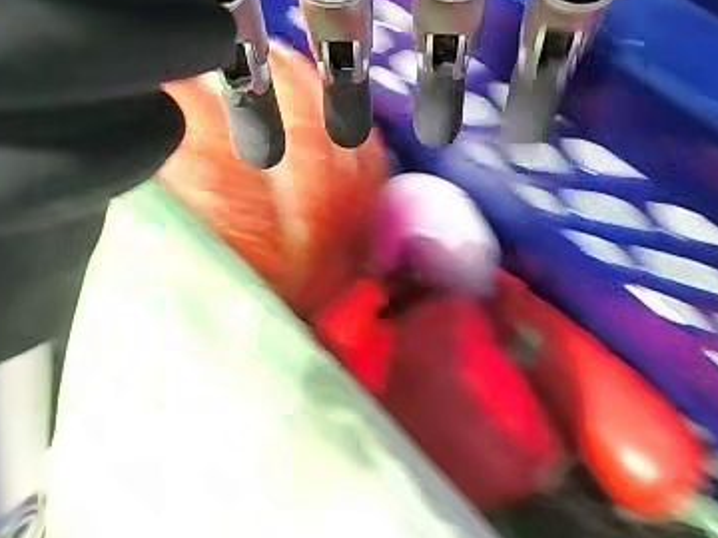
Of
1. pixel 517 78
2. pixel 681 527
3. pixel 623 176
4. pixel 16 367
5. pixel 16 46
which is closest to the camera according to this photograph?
pixel 16 46

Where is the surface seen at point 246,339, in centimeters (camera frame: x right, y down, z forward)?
(-3.2, 2.0, 18.1)

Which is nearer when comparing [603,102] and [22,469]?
[22,469]

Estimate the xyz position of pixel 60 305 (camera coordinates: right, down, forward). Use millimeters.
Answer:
(-33, 4, 73)

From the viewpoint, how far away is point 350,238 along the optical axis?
0.291 m

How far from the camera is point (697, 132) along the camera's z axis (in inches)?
5.72

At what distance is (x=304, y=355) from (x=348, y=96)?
75 mm

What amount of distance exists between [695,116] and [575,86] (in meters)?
0.034

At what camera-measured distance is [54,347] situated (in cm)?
7.9

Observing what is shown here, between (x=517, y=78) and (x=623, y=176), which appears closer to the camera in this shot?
(x=517, y=78)

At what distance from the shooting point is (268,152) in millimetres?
167

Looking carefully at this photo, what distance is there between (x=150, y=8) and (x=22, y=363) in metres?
0.044

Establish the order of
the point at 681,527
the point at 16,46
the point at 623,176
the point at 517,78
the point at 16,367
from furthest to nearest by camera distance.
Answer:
1. the point at 681,527
2. the point at 623,176
3. the point at 517,78
4. the point at 16,367
5. the point at 16,46

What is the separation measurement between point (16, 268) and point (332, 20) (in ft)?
0.332

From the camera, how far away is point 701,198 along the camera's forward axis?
153 millimetres

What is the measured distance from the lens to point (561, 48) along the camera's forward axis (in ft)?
0.425

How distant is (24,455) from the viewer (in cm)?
8.1

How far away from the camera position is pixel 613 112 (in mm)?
163

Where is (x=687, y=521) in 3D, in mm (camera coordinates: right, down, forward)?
(137, 105, 256)

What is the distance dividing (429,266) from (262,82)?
14.6 centimetres

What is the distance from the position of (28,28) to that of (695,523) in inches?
11.48

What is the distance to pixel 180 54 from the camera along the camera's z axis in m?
0.058

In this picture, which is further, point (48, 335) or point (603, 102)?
point (603, 102)
